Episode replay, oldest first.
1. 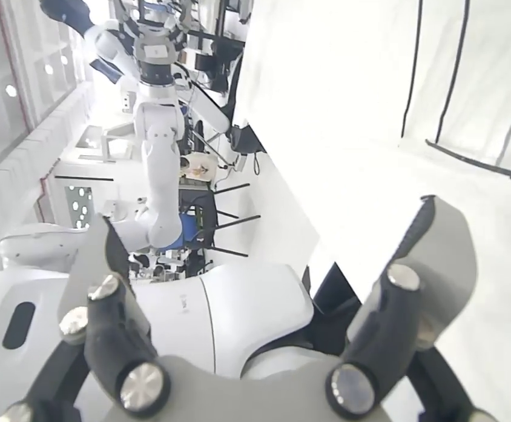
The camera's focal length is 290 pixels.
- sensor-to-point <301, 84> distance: 38.8 centimetres
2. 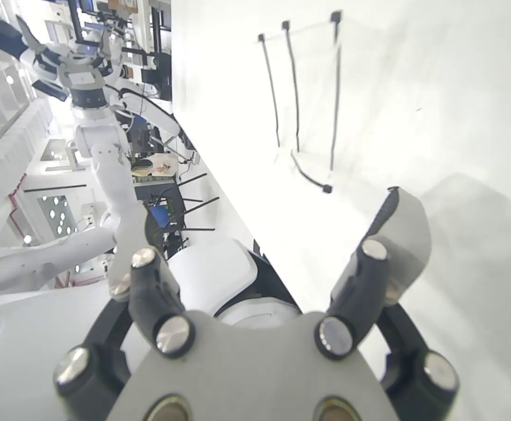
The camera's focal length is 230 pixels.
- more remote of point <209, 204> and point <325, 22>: point <209, 204>
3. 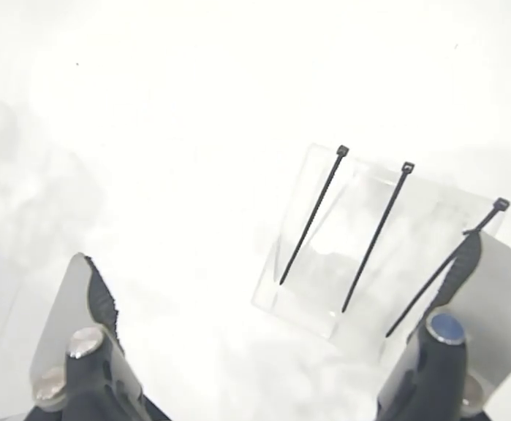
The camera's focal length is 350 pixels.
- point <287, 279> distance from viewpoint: 21.1 centimetres
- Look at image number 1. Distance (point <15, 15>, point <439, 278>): 624.5 centimetres
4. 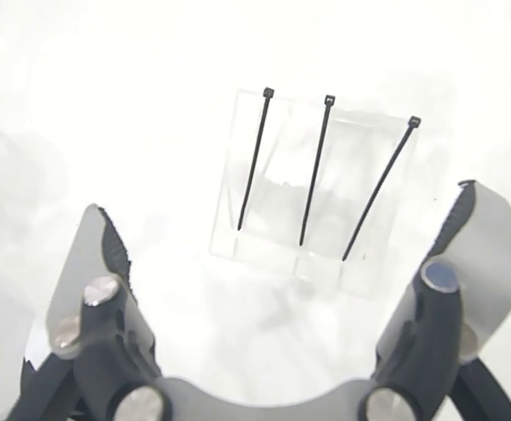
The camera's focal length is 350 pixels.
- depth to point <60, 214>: 26.1 centimetres
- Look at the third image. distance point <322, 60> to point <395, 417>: 19.6 centimetres
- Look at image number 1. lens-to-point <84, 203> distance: 530.4 centimetres
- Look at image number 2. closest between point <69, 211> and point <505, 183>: point <505, 183>
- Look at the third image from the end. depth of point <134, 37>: 134.7 centimetres
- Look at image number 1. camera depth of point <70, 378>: 7.5 centimetres
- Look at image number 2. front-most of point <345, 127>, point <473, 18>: point <473, 18>
